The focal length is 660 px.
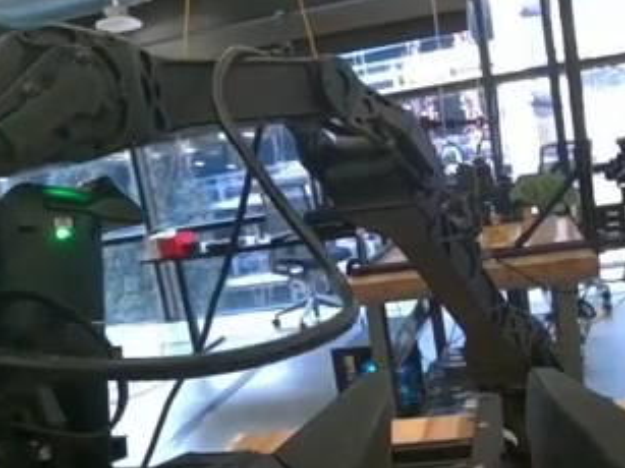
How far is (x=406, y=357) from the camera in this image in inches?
102.28

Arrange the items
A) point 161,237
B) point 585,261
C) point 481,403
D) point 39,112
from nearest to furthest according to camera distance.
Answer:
1. point 39,112
2. point 481,403
3. point 585,261
4. point 161,237

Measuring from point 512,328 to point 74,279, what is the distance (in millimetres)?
412

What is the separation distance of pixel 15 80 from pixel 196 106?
0.096 m

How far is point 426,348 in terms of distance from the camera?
298.8 centimetres

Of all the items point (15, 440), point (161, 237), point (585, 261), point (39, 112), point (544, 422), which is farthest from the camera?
point (161, 237)

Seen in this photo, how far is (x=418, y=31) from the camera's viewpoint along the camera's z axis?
458.0 centimetres

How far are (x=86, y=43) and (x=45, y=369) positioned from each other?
0.454ft

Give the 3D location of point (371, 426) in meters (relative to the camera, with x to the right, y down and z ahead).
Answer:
(0.007, 0.024, 0.081)

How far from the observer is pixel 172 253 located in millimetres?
4865

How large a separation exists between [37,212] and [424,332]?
282.3cm

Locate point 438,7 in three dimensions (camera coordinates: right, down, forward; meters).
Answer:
(0.869, -1.542, 4.496)

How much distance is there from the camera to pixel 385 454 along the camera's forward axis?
86 millimetres

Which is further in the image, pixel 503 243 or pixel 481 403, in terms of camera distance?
pixel 503 243

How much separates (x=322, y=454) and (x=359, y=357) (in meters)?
2.597

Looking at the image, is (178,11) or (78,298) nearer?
(78,298)

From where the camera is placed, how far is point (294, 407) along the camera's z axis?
11.267 feet

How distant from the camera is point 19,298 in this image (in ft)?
0.915

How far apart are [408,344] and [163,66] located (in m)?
2.411

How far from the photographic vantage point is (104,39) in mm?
311

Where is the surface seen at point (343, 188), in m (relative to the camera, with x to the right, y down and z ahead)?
(0.024, -0.033, 0.486)

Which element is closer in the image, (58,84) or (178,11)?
(58,84)

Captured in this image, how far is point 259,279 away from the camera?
16.949 feet
